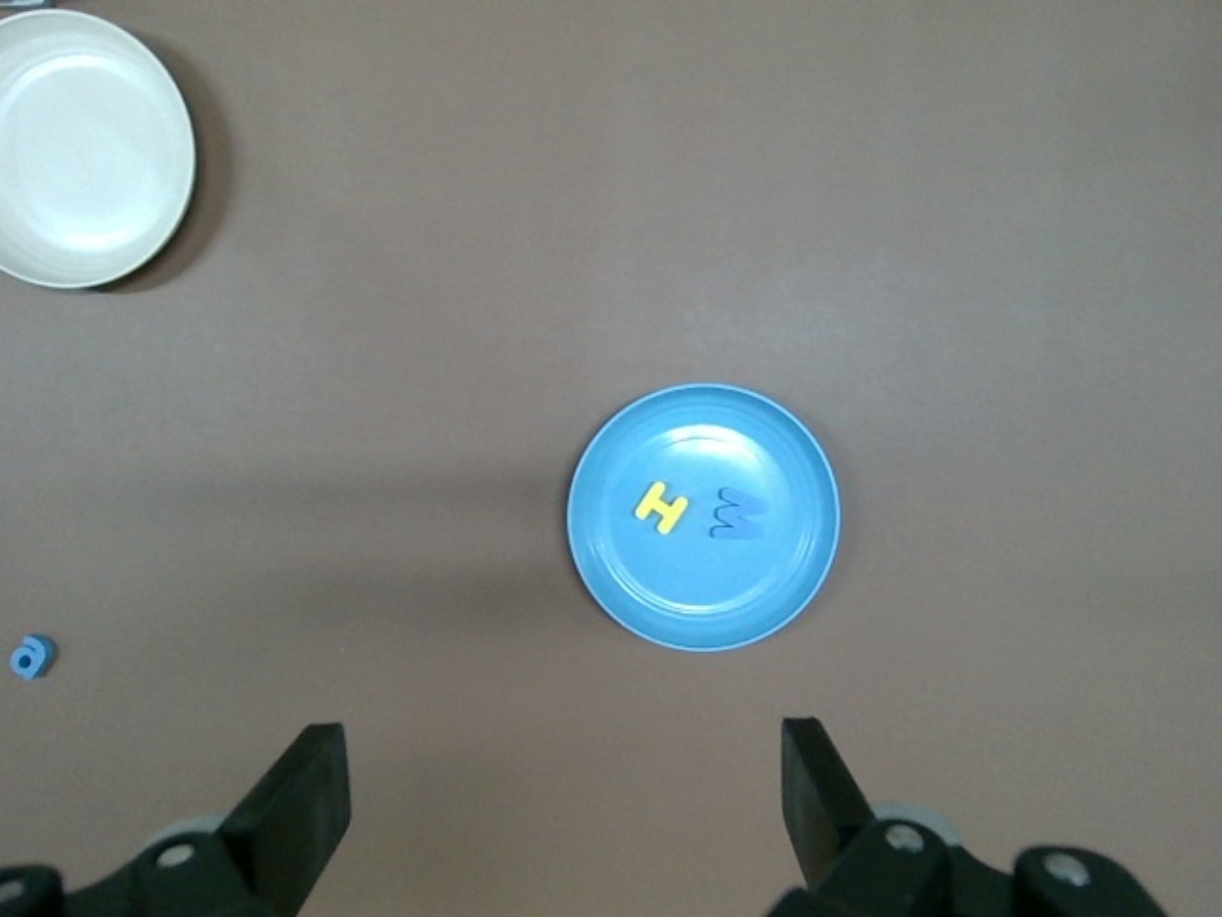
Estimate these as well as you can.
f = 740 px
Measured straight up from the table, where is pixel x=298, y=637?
About 0.000 metres

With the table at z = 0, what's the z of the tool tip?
About 0.402 metres

